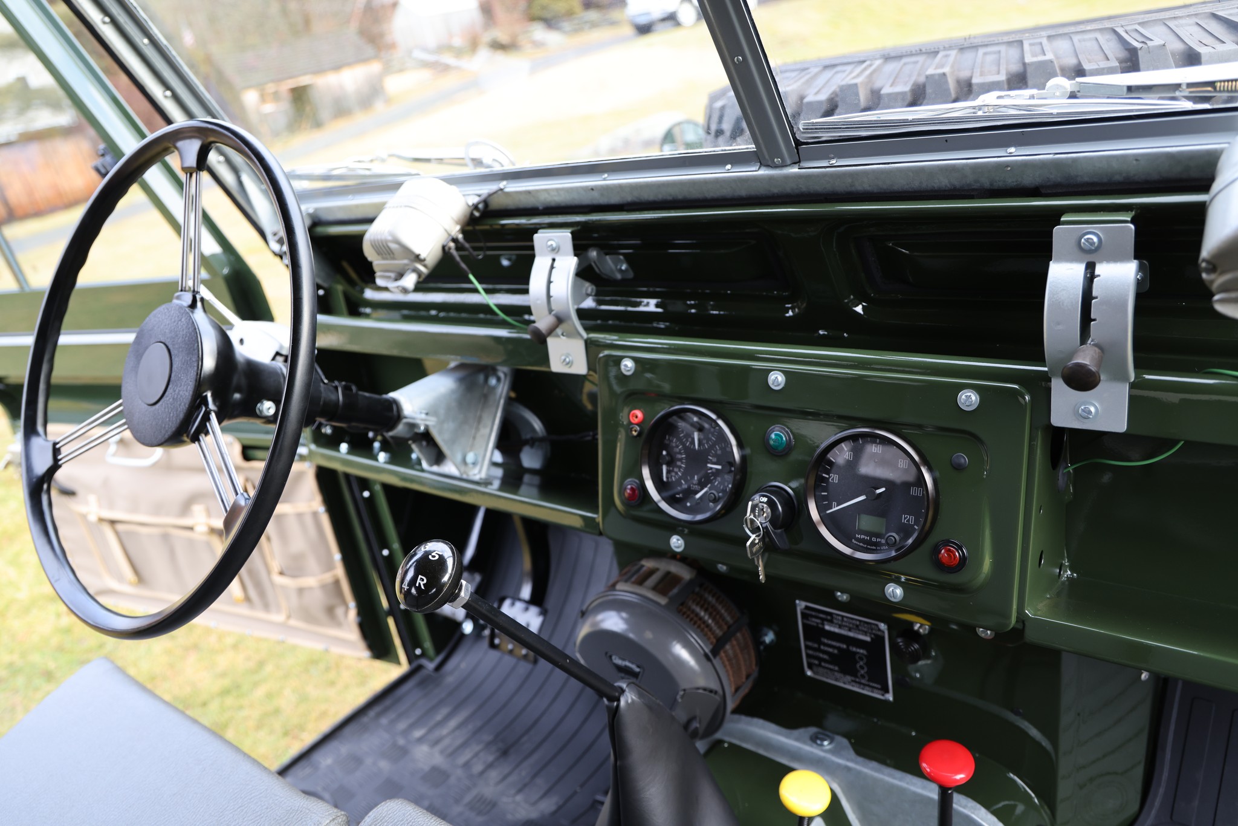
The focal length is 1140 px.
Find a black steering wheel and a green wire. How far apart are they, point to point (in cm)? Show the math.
Black steering wheel: at (173, 377), depth ~ 90.1 cm
Green wire: at (1128, 463), depth ~ 87.4 cm
Offset across the image ~ 74.5 cm
Depth offset = 90.1 - 87.4 = 2.7 cm
Straight-line distance = sqrt(offset across the image**2 + depth offset**2) = sqrt(74.5**2 + 2.7**2) = 74.5 cm
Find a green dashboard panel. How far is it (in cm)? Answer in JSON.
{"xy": [813, 422], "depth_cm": 92.3}
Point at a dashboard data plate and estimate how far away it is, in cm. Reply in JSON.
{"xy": [845, 650], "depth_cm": 111.5}
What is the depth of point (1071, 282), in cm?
77.4
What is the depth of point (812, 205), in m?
0.897
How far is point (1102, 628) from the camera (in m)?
0.853
